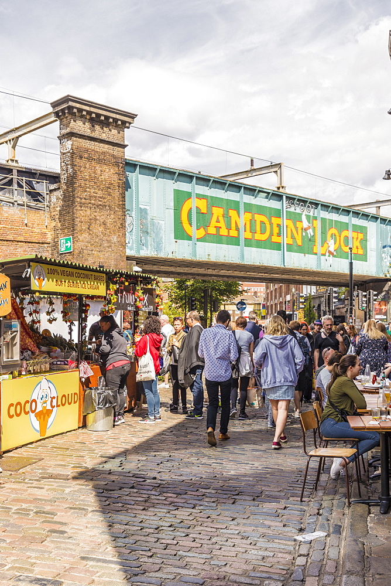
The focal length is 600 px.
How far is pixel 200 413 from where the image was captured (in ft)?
37.3

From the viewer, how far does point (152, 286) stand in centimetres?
1420

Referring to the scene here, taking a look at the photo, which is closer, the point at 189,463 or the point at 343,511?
the point at 343,511

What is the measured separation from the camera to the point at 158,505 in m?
6.21

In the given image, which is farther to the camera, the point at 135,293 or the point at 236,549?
the point at 135,293

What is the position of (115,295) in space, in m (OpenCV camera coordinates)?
(-1.73, 0.04, 12.99)

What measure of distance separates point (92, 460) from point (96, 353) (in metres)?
3.28

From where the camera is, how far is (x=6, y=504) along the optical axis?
6.15 m

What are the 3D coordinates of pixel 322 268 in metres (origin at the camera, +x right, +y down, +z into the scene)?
(6.35, -1.21, 29.95)

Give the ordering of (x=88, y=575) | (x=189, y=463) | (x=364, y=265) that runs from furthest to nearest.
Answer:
1. (x=364, y=265)
2. (x=189, y=463)
3. (x=88, y=575)

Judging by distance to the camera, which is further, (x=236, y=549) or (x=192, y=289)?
(x=192, y=289)

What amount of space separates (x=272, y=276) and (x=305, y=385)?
1779 centimetres

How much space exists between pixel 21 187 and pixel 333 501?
2812 centimetres

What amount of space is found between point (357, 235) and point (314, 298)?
76.4 feet

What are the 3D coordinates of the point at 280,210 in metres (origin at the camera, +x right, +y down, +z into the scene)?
(3.83, -3.75, 27.19)

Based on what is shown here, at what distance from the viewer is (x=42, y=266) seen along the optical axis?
31.0ft

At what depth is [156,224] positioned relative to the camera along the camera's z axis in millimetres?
21656

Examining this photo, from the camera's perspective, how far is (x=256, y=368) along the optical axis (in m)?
12.0

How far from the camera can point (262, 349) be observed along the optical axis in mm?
8906

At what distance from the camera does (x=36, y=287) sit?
365 inches

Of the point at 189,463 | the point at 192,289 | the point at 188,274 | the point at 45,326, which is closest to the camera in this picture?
the point at 189,463

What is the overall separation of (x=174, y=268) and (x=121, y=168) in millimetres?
5250

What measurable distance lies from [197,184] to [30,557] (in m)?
19.5
